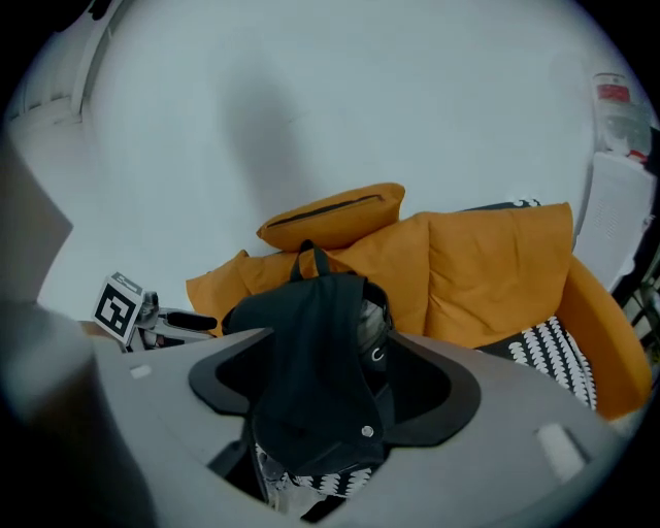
Need depth of the point at (405, 308) from the camera. 0.326 meters or so.
Depth-wise, which is further back, the point at (353, 126) or the point at (416, 189)? It would be the point at (416, 189).
Estimate the real-world distance between the point at (353, 126) and the point at (416, 189). My estimate is 0.235 meters.
Now determine: the point at (244, 289) or the point at (330, 149), which is farther from the camera? The point at (244, 289) is farther.
